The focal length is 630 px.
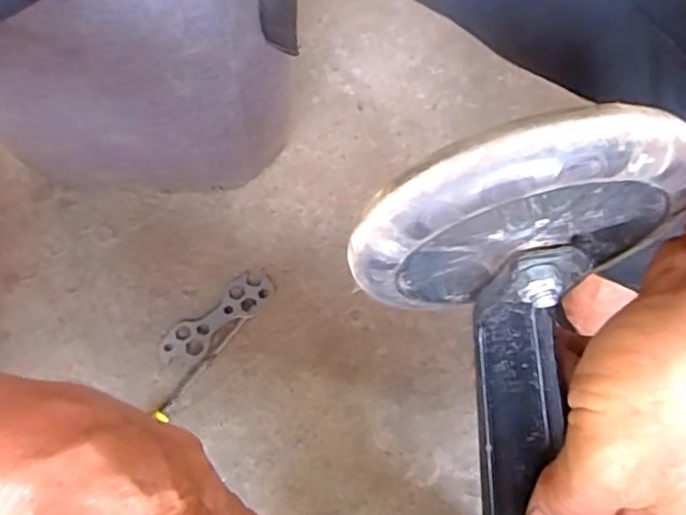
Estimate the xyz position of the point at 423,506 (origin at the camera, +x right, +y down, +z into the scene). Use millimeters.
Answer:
(72, 223, 562)

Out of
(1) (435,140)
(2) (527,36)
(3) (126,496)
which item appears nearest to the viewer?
(3) (126,496)

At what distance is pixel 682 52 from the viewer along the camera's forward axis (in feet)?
0.83

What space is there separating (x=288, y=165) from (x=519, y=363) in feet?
1.67

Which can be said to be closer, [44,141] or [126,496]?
[126,496]

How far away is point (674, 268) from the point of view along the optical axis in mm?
172

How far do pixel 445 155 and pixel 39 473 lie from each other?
137mm

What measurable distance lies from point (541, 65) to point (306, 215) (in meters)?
0.39

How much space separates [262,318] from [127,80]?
25.5 cm

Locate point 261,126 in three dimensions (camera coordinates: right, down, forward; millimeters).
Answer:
(-78, -125, 599)

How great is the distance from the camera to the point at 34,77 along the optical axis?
467mm

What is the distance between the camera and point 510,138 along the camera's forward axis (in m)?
0.15

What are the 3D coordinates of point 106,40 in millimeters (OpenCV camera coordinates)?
(-164, -150, 435)

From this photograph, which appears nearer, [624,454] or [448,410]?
[624,454]

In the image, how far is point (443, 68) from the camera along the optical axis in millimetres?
742

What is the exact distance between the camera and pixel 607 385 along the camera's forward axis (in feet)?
0.54

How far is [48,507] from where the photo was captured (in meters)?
0.17

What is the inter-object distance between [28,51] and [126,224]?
243mm

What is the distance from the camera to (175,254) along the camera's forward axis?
0.64 m

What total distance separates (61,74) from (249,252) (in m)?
0.25

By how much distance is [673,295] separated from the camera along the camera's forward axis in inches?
6.29

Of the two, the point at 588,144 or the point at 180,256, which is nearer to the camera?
the point at 588,144

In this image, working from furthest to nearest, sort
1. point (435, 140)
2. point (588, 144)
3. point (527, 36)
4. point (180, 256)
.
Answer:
point (435, 140) > point (180, 256) > point (527, 36) > point (588, 144)
